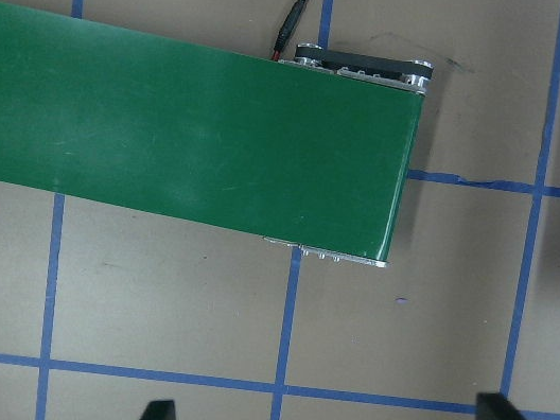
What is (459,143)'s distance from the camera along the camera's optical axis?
49.7cm

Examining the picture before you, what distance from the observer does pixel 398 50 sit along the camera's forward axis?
1.611 feet

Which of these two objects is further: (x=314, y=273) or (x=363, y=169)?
(x=314, y=273)

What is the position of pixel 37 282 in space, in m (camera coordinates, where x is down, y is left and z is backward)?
(0.075, 0.248, -0.505)

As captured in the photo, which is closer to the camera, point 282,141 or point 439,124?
point 282,141

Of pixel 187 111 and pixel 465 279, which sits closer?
pixel 187 111

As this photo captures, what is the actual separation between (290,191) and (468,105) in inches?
8.39

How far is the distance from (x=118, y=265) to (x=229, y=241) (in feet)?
0.383

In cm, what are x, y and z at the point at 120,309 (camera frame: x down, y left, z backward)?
(10.2, 16.5, -50.7)

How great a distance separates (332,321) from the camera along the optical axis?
1.668ft

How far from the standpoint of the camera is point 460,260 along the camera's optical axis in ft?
1.657

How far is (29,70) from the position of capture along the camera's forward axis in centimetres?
42.3

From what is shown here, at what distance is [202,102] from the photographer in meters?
0.425

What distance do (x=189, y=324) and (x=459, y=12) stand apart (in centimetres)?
41.8

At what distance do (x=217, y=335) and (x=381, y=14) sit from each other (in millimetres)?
365

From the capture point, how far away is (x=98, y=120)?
426 millimetres

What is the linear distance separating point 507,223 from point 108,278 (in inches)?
16.35

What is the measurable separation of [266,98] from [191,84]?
0.065 m

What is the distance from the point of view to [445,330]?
0.510 metres

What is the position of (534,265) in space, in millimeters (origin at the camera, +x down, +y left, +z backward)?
(58, -266, -506)

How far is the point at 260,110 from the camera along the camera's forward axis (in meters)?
0.425
